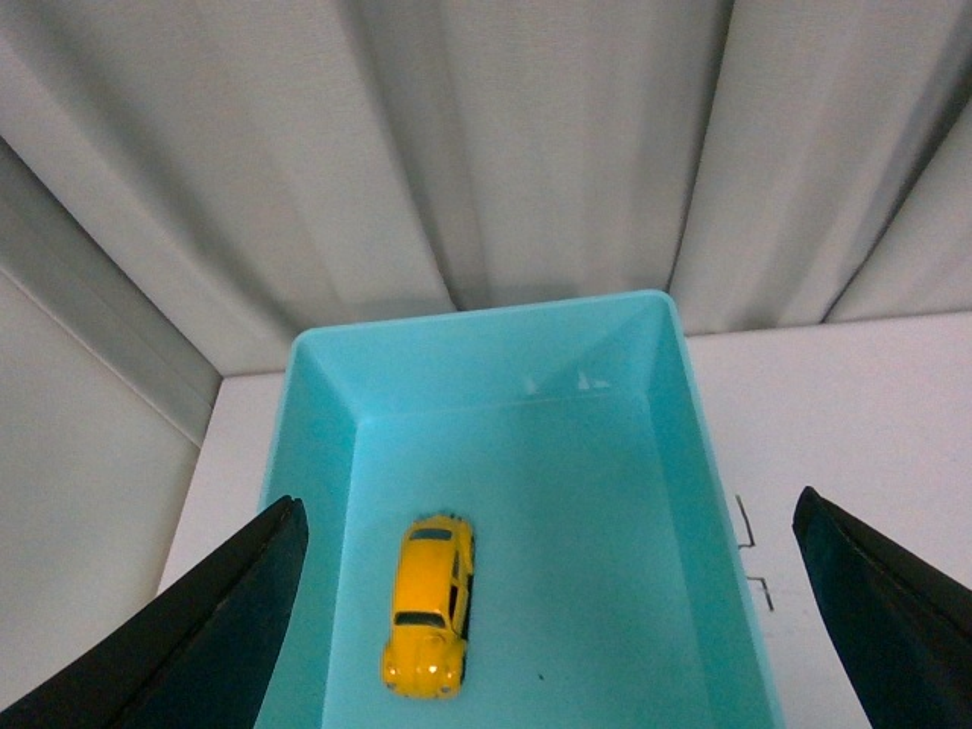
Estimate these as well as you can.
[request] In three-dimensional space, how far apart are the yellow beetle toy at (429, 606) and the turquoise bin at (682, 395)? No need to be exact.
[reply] About 18 cm
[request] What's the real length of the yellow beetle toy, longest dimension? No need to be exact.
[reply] About 10 cm
